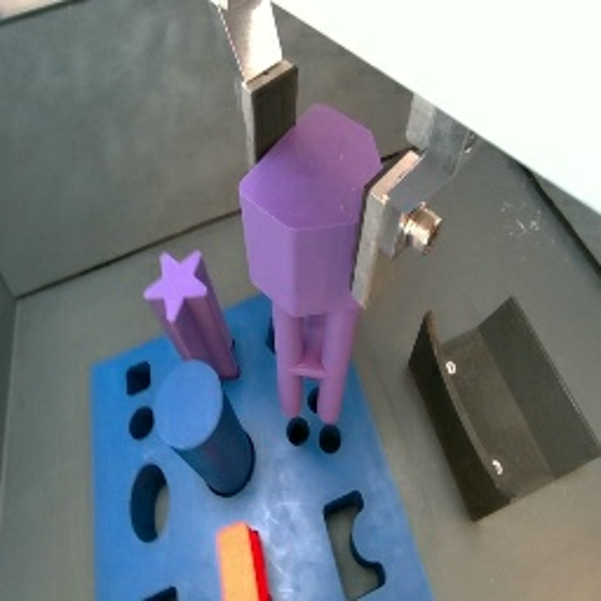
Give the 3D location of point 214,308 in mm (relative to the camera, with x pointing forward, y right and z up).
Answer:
(283, -60, -3)

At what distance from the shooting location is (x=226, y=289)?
424 mm

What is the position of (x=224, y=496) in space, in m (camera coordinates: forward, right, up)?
(0.288, -0.054, -0.114)

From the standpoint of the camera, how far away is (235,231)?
457 mm

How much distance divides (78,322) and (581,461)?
0.506 m

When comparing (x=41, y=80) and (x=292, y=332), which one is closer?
(x=292, y=332)

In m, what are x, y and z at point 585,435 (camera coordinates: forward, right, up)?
(0.297, 0.238, -0.081)

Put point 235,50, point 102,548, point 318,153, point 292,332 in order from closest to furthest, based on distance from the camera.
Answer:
point 235,50 < point 318,153 < point 292,332 < point 102,548

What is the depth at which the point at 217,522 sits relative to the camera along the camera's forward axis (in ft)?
0.914

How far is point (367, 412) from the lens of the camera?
0.303 metres

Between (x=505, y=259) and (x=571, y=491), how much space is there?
18.6 centimetres

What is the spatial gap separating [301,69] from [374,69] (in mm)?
92

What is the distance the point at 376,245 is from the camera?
0.131m

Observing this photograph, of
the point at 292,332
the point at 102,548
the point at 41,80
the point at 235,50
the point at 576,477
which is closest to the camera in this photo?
the point at 235,50

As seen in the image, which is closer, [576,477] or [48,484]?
[576,477]

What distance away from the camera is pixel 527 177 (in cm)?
45.6

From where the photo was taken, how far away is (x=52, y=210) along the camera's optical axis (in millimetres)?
425

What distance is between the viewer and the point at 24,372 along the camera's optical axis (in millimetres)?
401

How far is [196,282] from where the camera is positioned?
0.246 metres

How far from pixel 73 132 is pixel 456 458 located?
1.545 feet

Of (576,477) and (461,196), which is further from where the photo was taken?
(461,196)

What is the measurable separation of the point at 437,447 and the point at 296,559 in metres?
0.154

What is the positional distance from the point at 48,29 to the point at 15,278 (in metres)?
0.213
